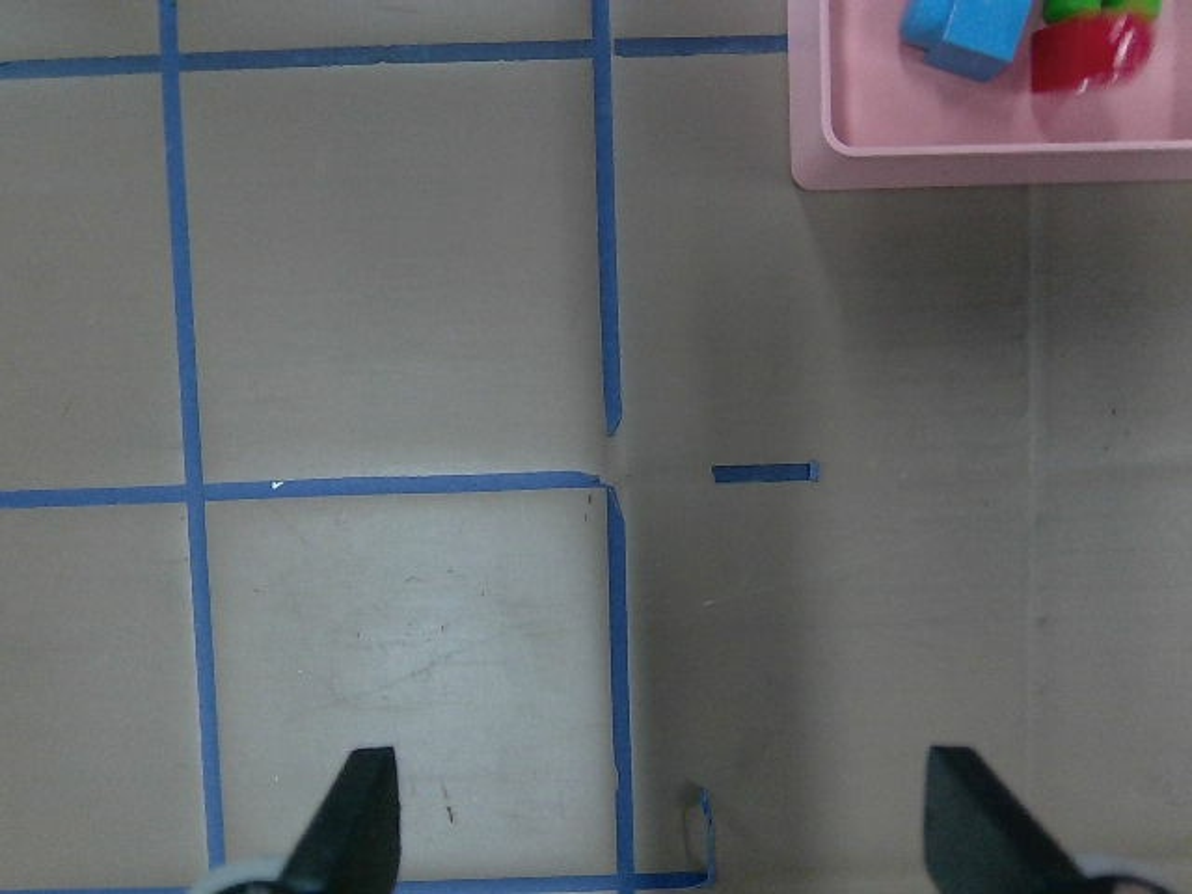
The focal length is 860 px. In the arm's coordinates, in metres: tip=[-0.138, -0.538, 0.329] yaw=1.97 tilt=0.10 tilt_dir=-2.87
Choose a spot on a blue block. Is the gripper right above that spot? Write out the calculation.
Blue block: pixel (982, 32)
Spot straight below the gripper: (621, 540)
Offset right in the image ≈ 0.190 m
Offset up in the image ≈ 0.264 m
Image right, in the arm's axes = (cos(yaw), sin(yaw)) = (cos(1.97), sin(1.97)) = (-0.389, 0.921)
Image up, in the arm's axes = (-sin(yaw), cos(yaw)) = (-0.921, -0.389)
Move = offset right × image right + offset up × image up = 0.190 × (-0.389, 0.921) + 0.264 × (-0.921, -0.389) = (-0.317, 0.072) m
Goal = tip + move = (-0.138, -0.538) + (-0.317, 0.072) = (-0.455, -0.466) m
Distance to move = √((-0.317)² + 0.072²) = 0.325 m
Lined up (within 0.02 m)? 0.325 ≥ 0.02, so no
